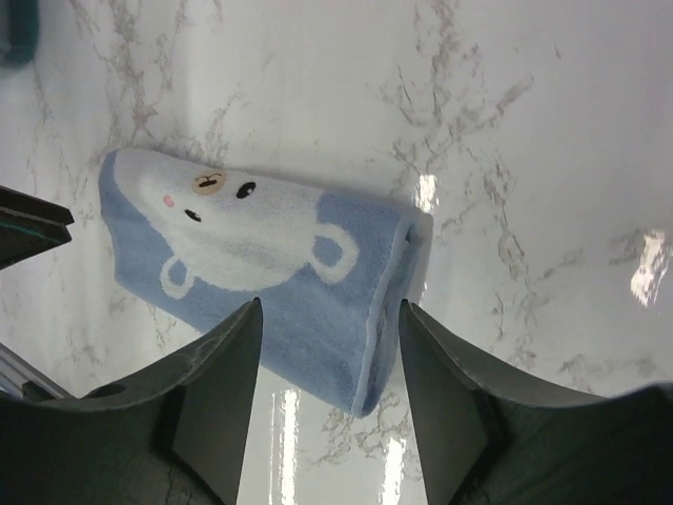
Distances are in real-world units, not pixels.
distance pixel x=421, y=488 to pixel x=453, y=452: 19.8 centimeters
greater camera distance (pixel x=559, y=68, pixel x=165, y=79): pixel x=165, y=79
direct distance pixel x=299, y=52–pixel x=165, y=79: 12.8 centimeters
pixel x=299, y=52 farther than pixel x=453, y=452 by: 16.0 centimeters
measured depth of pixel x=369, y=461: 26.7 centimeters
